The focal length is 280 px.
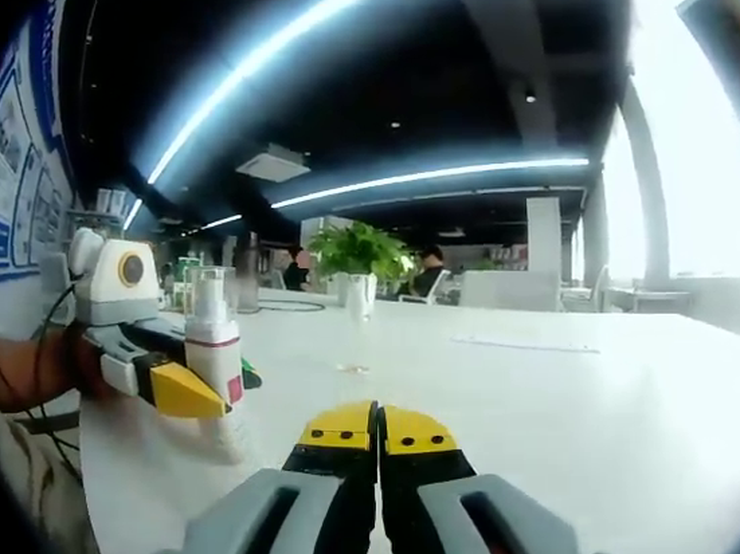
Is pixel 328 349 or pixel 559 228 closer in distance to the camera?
pixel 328 349

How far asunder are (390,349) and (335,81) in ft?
9.157

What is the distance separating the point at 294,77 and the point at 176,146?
2237 mm

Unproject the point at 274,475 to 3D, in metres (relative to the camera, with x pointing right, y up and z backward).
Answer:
(-0.025, -0.050, -0.057)

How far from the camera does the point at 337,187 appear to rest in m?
4.709

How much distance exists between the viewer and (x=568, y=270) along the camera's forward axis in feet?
15.673

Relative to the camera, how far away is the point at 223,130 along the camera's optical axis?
3.039m

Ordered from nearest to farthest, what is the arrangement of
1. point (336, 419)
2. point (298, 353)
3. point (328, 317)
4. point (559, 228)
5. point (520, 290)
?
point (336, 419)
point (298, 353)
point (328, 317)
point (520, 290)
point (559, 228)

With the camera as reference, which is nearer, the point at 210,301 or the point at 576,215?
the point at 210,301

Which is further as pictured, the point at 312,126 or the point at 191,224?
the point at 191,224

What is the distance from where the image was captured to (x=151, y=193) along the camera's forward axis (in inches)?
170.61

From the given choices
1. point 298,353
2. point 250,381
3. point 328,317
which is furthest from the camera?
point 328,317

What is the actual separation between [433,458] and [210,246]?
608.4 cm

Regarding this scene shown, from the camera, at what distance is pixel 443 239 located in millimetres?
5615

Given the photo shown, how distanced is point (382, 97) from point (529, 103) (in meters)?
1.559

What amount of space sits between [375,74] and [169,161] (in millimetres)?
3627

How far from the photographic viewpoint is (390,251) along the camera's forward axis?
3.231 ft

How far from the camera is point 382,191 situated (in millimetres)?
4986

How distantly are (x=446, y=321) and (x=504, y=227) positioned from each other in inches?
207.68

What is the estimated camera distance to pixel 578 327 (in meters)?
0.583

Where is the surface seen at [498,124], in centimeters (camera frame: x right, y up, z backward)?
(145.9, 176.2, -269.6)

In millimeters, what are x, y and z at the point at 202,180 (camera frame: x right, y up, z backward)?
(-3041, 1694, -4274)

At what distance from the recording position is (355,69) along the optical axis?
2142mm
